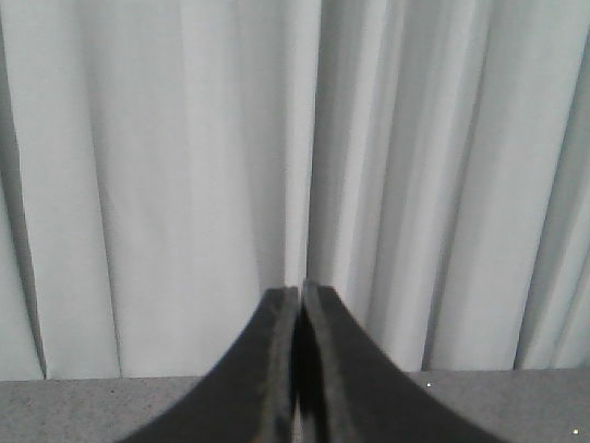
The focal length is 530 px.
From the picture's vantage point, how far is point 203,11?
1.765 ft

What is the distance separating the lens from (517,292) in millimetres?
738

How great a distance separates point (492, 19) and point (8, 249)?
0.614m

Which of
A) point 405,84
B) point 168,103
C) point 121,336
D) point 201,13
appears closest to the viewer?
point 201,13

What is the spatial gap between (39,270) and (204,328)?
0.681ft

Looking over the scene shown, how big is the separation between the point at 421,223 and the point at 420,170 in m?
0.068

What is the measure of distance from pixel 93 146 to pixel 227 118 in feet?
0.496

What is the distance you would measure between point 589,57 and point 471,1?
0.201 metres

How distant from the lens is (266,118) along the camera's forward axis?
0.625 meters

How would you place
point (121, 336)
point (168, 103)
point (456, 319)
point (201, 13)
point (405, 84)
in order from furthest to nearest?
point (456, 319) → point (121, 336) → point (405, 84) → point (168, 103) → point (201, 13)

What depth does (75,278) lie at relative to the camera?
0.631 metres

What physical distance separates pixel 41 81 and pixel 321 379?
1.814ft

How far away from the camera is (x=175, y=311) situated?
0.686 meters

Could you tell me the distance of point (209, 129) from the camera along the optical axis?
589 mm

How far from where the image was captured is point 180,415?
0.070 metres

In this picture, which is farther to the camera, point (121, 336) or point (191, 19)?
point (121, 336)

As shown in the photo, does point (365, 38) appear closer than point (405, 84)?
Yes

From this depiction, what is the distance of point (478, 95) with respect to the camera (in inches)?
26.37

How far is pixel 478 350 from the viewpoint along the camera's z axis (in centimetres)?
77.7

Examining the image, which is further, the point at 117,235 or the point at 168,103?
the point at 117,235

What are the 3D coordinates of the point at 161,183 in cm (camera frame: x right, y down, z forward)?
(-15.6, -4.4, 62.8)

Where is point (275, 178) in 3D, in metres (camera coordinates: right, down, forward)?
(-0.024, -0.053, 0.650)

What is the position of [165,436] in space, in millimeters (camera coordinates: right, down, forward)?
(-15, 25, 64)
